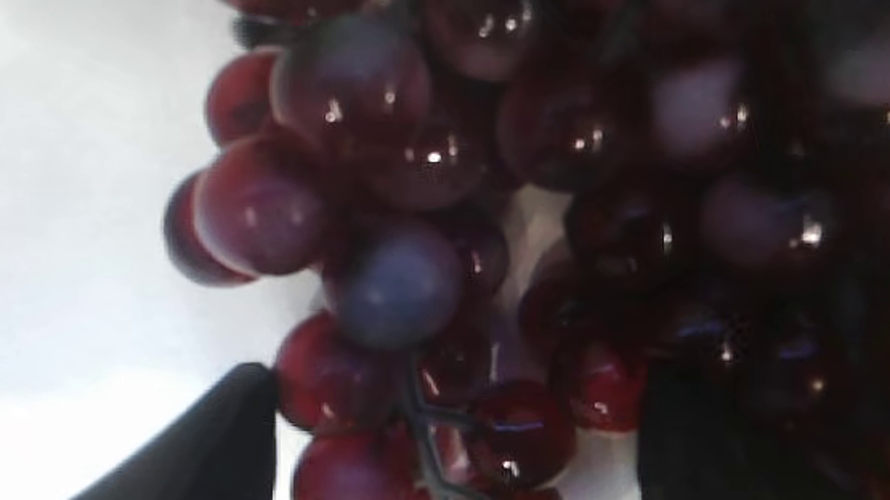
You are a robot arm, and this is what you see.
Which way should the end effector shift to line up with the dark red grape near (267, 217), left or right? left
